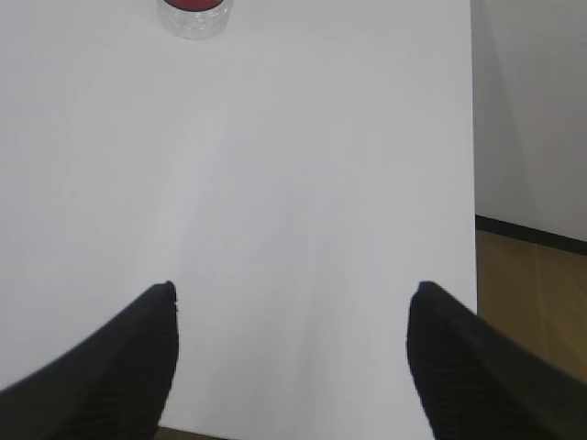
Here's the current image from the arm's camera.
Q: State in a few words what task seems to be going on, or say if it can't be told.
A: Can't be told from this photo
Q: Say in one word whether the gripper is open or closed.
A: Open
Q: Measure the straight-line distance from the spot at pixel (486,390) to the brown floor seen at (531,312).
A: ~140.9 cm
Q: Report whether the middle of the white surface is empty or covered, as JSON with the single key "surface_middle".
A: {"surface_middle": "empty"}
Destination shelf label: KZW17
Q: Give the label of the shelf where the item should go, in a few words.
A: Shelf KZW17
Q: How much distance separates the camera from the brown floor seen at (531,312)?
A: ~130.0 cm
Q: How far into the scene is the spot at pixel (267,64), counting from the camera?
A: ~42.4 cm
